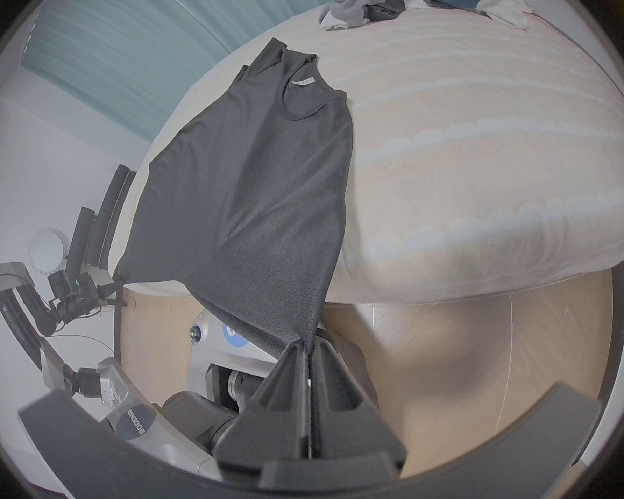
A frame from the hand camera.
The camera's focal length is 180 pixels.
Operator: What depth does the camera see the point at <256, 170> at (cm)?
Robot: Around 18.5 cm.
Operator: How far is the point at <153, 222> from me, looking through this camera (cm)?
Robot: It's about 29.6 cm away.
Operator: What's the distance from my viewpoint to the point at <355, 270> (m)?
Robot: About 0.139 m from the camera.
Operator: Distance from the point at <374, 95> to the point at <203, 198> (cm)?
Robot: Looks like 25.5 cm.
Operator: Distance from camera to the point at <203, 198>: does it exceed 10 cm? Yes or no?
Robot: Yes.
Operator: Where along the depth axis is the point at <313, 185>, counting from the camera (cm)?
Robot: The point at <313, 185> sits about 14.2 cm away.
